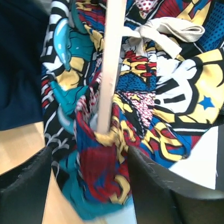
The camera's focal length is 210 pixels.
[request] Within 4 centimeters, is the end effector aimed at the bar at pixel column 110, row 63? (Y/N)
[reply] N
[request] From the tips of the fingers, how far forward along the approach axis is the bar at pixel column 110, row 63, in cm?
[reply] 3.2 centimeters
